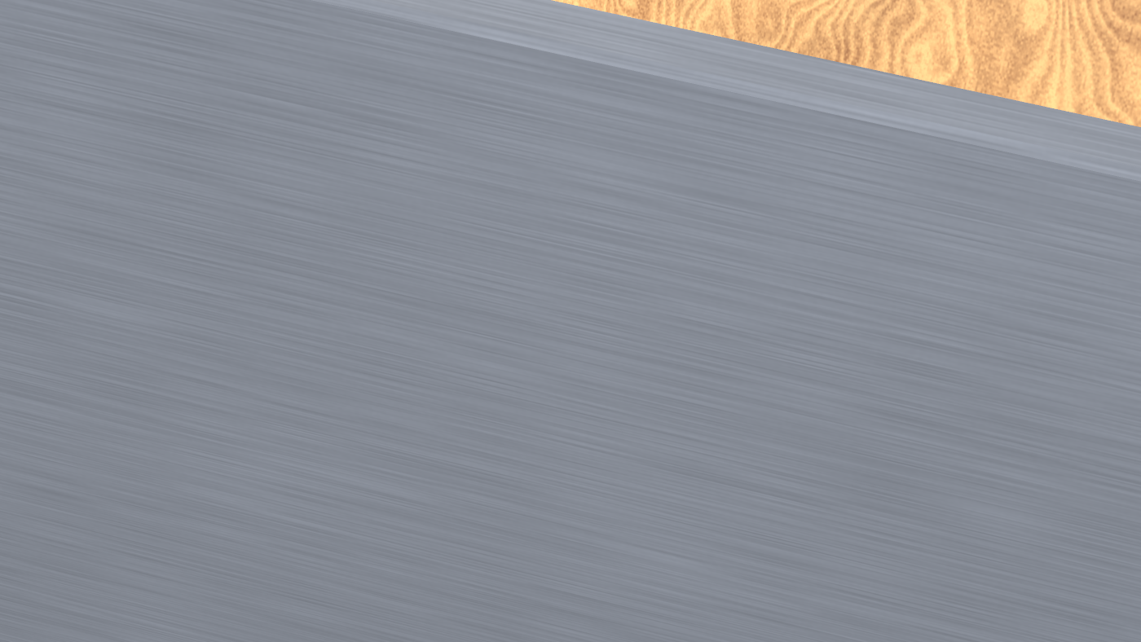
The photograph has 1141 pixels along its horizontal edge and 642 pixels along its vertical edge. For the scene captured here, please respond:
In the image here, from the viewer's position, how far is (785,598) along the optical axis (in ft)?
1.077

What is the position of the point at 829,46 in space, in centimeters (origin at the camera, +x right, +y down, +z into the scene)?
(8.2, -8.7, 75.9)

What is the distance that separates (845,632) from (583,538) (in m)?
0.039

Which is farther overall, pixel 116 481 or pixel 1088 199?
pixel 116 481

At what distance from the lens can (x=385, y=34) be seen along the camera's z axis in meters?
0.265

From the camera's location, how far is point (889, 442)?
29.7 cm

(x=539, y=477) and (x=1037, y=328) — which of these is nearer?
(x=1037, y=328)

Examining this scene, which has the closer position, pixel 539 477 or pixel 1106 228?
pixel 1106 228

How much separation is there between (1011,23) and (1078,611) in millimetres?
409

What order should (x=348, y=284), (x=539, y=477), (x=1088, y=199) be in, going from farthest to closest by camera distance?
(x=539, y=477), (x=348, y=284), (x=1088, y=199)

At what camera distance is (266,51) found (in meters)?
0.272

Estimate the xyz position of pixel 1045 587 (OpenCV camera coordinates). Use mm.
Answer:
(62, 35, 311)

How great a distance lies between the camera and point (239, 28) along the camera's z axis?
270 mm

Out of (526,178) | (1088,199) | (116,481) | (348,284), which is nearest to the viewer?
(1088,199)

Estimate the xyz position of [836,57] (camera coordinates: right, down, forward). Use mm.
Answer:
(84, -84, 757)

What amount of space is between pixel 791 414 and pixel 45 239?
3.90 inches

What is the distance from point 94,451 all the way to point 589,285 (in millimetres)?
94

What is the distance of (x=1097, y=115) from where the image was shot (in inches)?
26.48

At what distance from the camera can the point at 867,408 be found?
0.961 feet

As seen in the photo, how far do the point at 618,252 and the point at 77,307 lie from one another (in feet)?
0.265

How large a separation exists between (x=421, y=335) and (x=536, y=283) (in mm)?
21

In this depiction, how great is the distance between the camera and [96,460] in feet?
1.138

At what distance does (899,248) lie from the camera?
0.886ft
